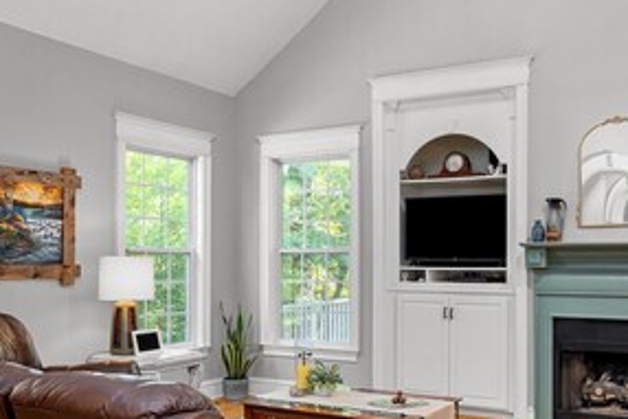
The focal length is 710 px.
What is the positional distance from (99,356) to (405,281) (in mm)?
2464

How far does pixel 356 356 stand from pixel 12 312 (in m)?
2.75

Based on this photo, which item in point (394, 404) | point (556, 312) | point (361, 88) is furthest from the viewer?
point (361, 88)

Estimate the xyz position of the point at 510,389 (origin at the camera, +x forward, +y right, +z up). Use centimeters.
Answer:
(532, 154, -141)

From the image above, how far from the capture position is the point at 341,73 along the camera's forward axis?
6419mm

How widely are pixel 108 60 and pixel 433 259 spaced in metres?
3.05

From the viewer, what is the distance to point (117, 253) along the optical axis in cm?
577

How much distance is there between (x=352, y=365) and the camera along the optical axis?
6.18m

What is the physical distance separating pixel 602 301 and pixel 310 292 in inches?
105

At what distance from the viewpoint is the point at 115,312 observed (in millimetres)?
5440

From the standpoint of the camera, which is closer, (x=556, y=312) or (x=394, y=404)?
(x=394, y=404)

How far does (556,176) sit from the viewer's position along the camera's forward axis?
5.32 meters

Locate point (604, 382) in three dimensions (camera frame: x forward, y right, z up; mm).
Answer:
(5158, 2232, -1331)

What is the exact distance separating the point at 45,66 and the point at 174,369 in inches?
103

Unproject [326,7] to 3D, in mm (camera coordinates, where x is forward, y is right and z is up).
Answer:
(6521, 131, 1816)

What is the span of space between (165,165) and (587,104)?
3590 millimetres

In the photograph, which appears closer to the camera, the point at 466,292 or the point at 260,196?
the point at 466,292

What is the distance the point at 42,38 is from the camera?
5345 mm

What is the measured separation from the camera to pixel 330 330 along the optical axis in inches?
252

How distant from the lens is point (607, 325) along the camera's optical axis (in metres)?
4.99

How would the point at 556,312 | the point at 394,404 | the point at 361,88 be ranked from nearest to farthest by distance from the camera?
the point at 394,404
the point at 556,312
the point at 361,88

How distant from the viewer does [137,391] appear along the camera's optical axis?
1944mm
